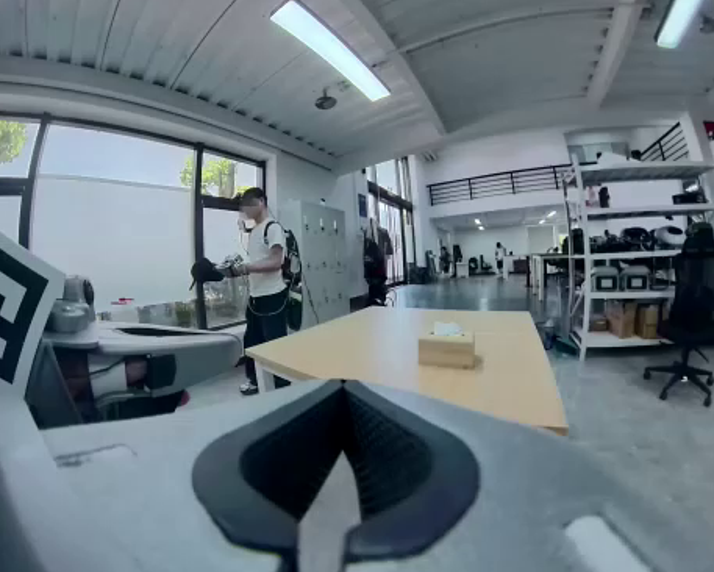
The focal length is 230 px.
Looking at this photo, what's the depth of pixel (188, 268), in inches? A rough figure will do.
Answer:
84 in.
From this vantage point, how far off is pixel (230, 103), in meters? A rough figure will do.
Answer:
1.81 m.
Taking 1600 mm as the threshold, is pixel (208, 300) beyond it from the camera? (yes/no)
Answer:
Yes.
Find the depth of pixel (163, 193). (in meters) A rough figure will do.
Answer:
1.82 m.
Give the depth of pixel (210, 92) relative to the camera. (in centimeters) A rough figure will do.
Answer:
158 cm.
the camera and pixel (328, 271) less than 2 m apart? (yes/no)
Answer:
No.
